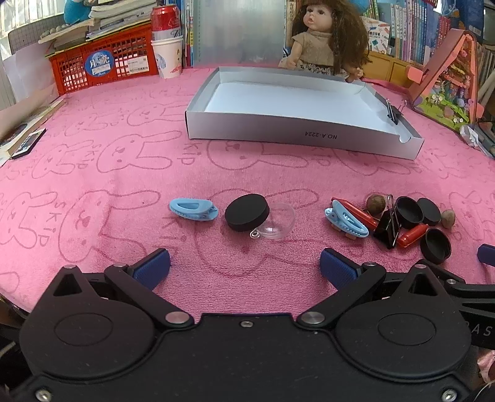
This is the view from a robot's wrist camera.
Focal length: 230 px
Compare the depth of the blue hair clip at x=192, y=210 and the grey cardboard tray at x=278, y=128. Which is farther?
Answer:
the grey cardboard tray
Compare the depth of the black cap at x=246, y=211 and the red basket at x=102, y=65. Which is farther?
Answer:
the red basket
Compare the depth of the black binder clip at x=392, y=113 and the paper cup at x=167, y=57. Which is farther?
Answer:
the paper cup
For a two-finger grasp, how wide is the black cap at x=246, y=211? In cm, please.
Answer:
roughly 3.3 centimeters
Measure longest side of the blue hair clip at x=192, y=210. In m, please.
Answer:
roughly 0.040 meters
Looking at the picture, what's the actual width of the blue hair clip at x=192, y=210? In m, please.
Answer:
roughly 0.017 meters
